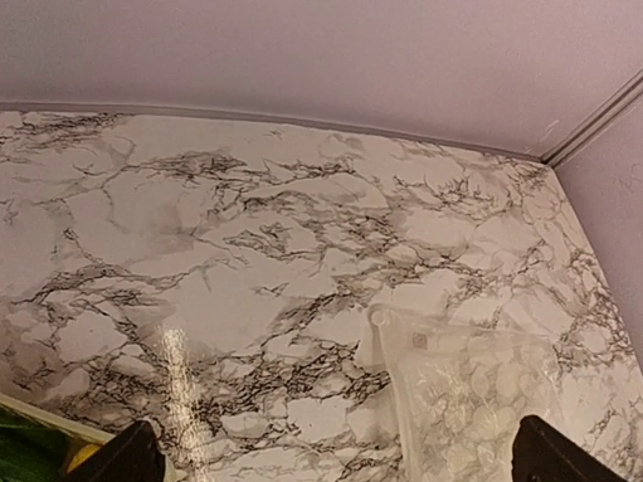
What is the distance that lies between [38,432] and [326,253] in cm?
31.7

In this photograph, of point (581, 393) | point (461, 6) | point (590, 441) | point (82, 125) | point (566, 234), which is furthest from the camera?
point (566, 234)

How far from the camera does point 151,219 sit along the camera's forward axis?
37.6cm

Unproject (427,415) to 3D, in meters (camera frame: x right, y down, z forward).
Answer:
(0.106, 0.179, 0.399)

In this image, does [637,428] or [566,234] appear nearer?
[637,428]

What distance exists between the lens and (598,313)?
0.63 metres

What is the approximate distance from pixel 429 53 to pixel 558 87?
11.33 inches

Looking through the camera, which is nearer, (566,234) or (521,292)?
(521,292)

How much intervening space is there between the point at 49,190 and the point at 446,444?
0.46 metres

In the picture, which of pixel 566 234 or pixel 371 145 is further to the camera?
pixel 566 234

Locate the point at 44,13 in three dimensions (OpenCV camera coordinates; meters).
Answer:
(-0.263, -0.211, 0.302)

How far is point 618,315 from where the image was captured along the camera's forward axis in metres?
0.66

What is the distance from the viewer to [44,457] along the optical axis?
0.22 m

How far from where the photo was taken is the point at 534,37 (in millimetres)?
497

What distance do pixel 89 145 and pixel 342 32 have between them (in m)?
0.30

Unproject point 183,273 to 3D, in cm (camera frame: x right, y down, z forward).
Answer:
(-12.4, 3.0, 36.6)

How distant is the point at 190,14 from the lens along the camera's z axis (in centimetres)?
36.3

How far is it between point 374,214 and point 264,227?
0.468 ft

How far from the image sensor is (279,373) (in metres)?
0.36

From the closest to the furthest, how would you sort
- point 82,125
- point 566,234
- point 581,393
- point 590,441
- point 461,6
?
point 82,125 → point 461,6 → point 590,441 → point 581,393 → point 566,234

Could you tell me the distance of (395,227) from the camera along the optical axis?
508 mm

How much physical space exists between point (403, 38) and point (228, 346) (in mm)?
391

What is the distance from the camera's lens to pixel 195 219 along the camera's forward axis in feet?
1.30
